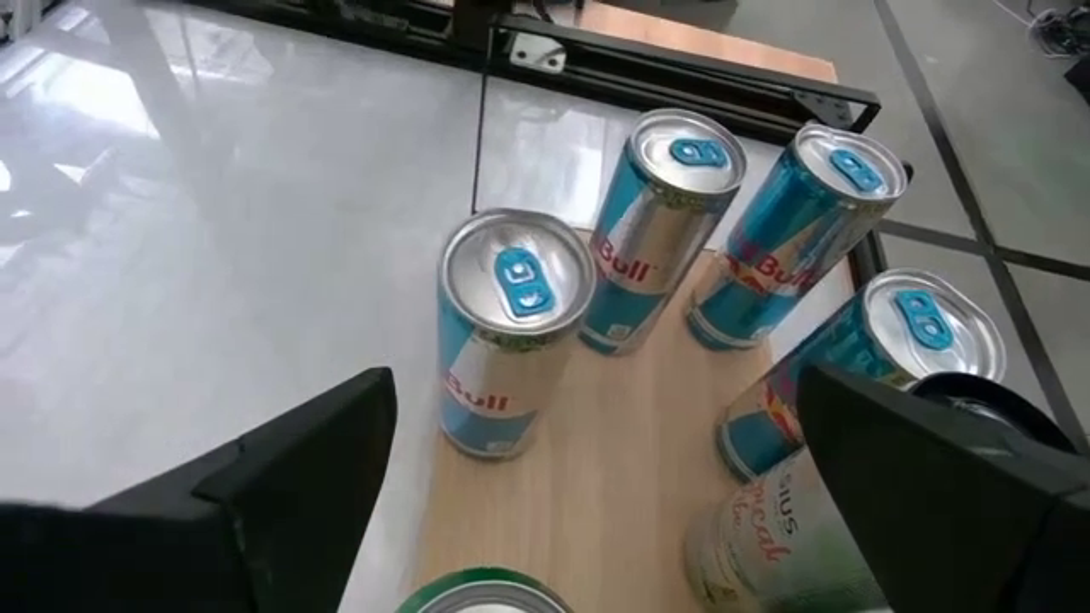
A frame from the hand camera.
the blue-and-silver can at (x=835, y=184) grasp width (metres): 0.049
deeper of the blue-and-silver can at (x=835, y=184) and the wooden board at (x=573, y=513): wooden board
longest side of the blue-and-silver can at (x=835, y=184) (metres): 0.139
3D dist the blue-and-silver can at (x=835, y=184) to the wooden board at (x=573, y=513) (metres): 0.194
